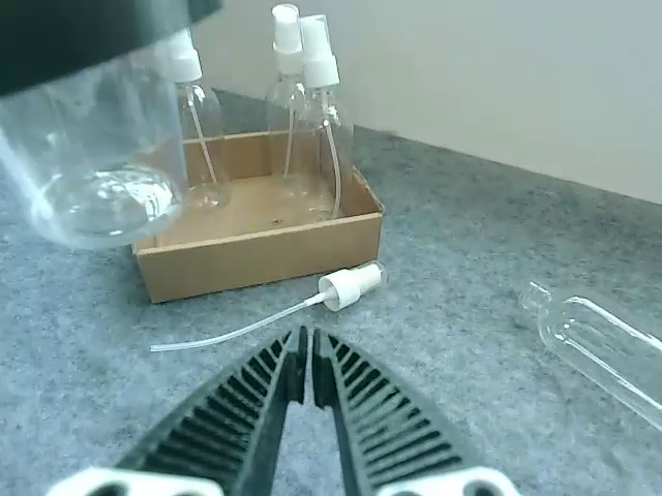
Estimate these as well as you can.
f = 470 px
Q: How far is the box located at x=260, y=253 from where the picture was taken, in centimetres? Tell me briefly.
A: The distance between the lens and the box located at x=260, y=253 is 29.0cm.
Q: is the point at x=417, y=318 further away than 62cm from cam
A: no
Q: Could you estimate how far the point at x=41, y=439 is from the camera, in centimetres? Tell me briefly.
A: Along the camera's viewing axis, the point at x=41, y=439 is 21.9cm out.
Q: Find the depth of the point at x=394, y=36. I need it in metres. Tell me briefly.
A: The estimated depth of the point at x=394, y=36 from the camera is 0.447m.
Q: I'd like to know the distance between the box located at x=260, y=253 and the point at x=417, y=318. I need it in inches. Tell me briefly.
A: The straight-line distance between the box located at x=260, y=253 and the point at x=417, y=318 is 4.2in.
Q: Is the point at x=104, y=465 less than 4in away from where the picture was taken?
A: no
